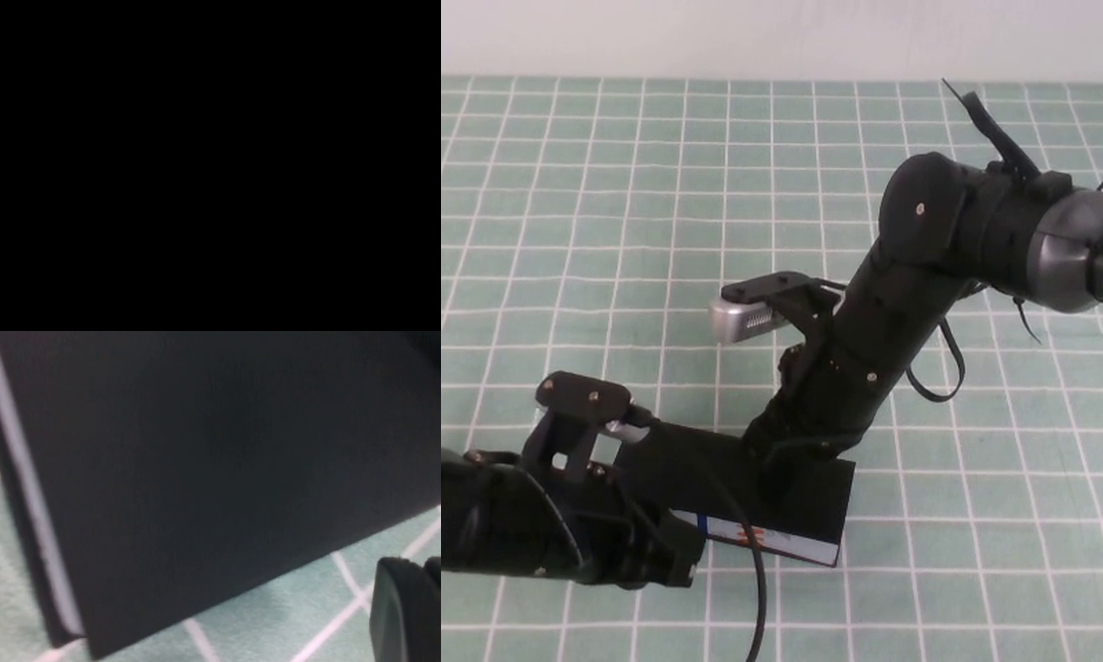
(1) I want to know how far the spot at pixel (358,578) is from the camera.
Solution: 14.5 cm
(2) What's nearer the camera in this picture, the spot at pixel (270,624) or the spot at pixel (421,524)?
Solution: the spot at pixel (270,624)
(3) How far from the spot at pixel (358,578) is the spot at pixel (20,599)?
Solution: 9.0 cm
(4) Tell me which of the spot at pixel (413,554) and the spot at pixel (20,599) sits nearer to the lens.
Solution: the spot at pixel (20,599)
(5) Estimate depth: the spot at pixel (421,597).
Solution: 9.2 cm
